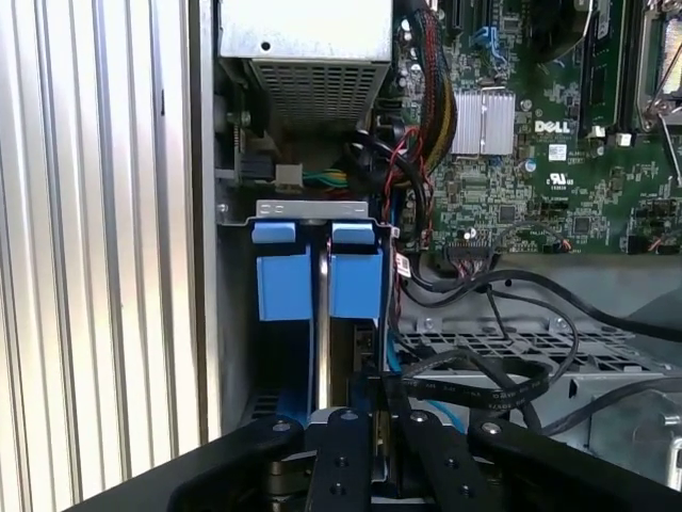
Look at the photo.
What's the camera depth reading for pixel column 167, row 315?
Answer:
Its depth is about 322 millimeters.
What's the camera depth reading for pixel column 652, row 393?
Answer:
Its depth is about 198 millimeters.
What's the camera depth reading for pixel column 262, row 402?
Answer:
Its depth is about 251 millimeters.
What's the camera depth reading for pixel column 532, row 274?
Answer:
Its depth is about 323 millimeters.
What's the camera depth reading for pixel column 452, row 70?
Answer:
Its depth is about 296 millimeters.
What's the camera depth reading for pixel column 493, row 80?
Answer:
Its depth is about 297 millimeters.
